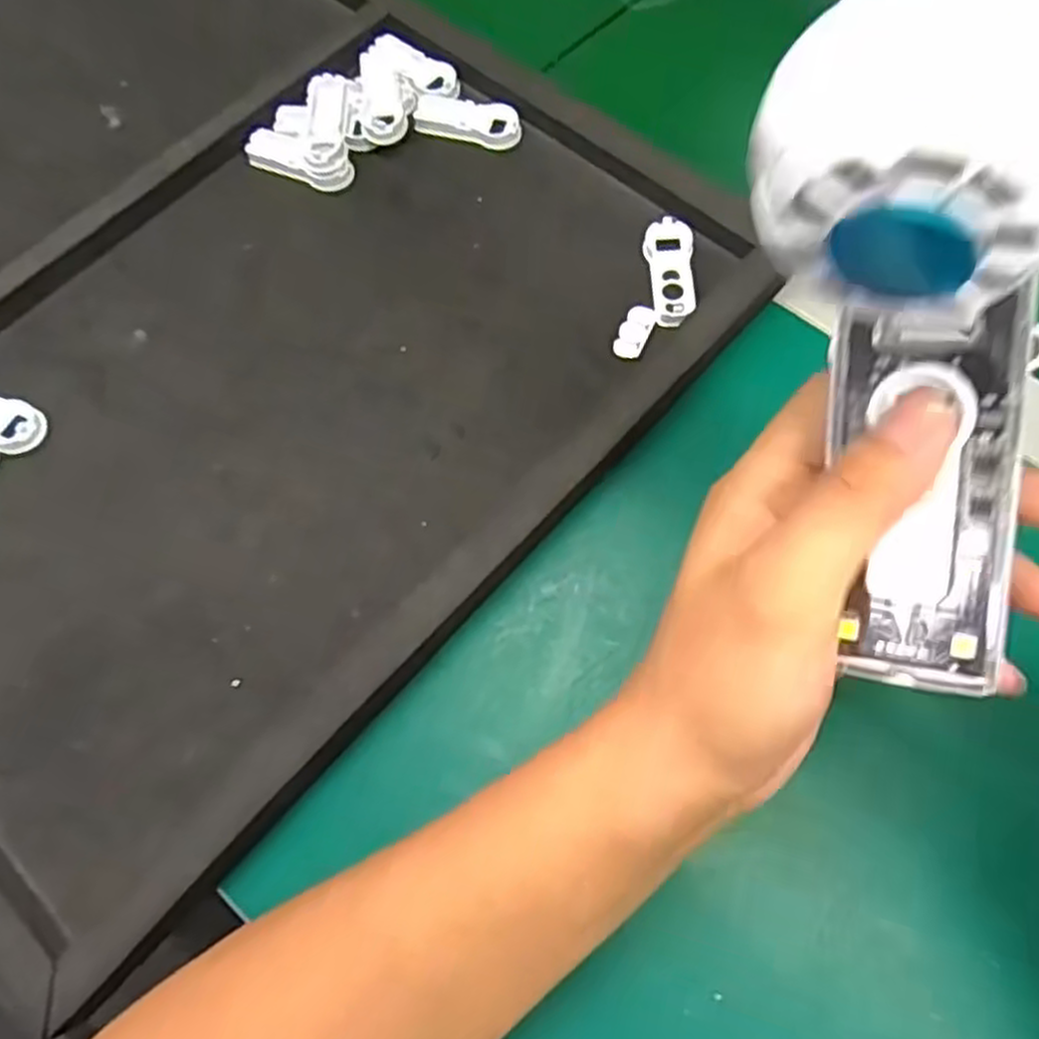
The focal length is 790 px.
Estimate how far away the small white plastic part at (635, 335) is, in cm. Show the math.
Endpoints: (646, 306), (619, 358)
Actual span: about 2.7 cm
Span in pixels = sqrt((646 - 619)^2 + (358 - 306)^2) = 59 px
Depth = focal length * actual span / span in pixels = 790 * 2.7 / 59 = 36.2 cm
